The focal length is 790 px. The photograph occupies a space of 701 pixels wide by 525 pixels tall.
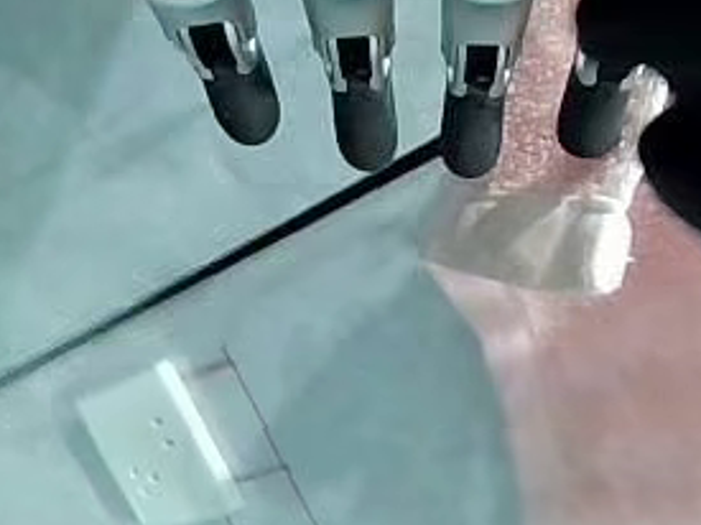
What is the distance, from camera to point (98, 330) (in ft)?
1.571

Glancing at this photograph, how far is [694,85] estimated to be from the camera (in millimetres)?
64

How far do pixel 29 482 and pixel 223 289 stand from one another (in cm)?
26.3

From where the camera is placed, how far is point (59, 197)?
0.462 m

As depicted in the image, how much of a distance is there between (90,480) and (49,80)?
0.827 ft

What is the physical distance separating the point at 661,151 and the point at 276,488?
38.6 centimetres

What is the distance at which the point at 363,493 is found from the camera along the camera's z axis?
15.47 inches

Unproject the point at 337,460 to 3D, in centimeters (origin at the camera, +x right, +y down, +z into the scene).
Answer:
(-0.6, 9.8, 39.8)

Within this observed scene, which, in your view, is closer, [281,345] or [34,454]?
[281,345]

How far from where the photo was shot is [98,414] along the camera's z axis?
0.501 metres

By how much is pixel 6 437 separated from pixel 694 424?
470 millimetres

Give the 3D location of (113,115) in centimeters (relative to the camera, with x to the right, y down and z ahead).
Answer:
(-11.8, -7.3, 41.7)

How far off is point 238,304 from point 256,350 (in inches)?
0.98

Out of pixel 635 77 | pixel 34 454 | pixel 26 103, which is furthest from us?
pixel 34 454

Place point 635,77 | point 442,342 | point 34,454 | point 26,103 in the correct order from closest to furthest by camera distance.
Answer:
1. point 635,77
2. point 442,342
3. point 26,103
4. point 34,454

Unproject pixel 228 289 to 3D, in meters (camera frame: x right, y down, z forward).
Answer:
(-0.060, 0.014, 0.407)

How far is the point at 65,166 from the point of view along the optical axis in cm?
45.2

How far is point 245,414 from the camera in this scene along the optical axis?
0.426 m

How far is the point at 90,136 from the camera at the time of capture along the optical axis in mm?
433

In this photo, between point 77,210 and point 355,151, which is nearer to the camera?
point 355,151

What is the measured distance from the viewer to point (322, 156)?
345 mm

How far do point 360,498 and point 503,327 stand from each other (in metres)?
0.136
